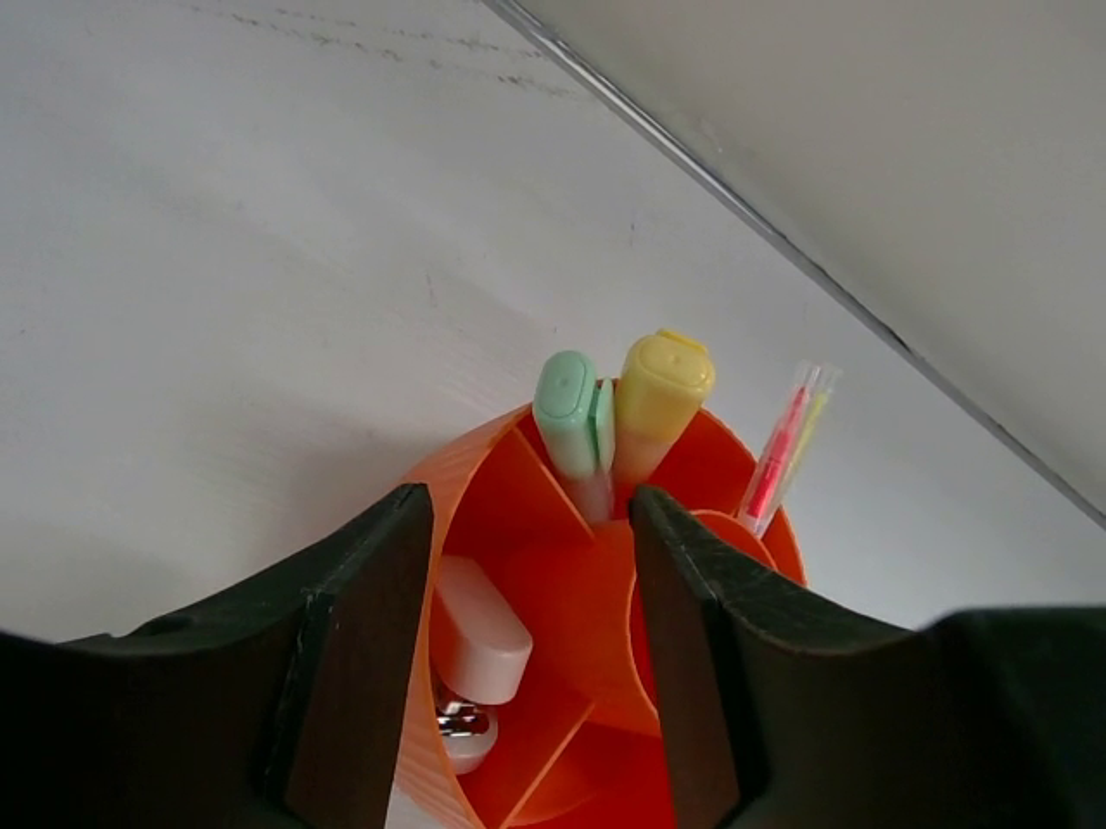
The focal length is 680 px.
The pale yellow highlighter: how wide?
2.1 cm
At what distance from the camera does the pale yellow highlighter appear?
17.8 cm
